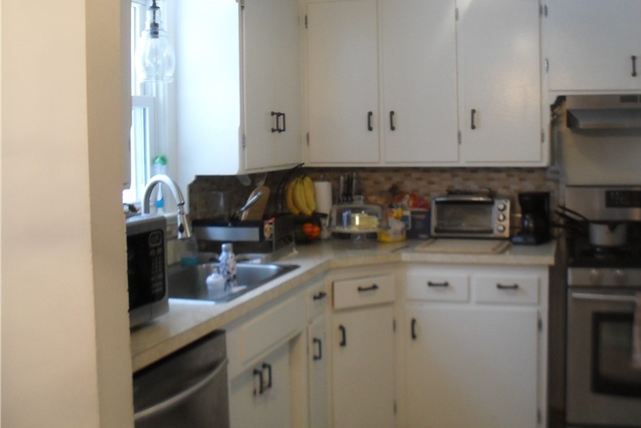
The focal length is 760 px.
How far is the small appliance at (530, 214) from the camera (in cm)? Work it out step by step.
Edge pixels: (531, 191), (531, 244)
True size ≈ 26.5 cm
Size in pixels = 244 - 191 = 53 px
Depth = focal length × true size / size in pixels = 760 × 26.5 / 53 = 380.0 cm
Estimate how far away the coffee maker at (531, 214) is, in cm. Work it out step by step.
Edge pixels: (531, 191), (531, 244)
True size ≈ 26.7 cm
Size in pixels = 244 - 191 = 53 px
Depth = focal length × true size / size in pixels = 760 × 26.7 / 53 = 382.9 cm
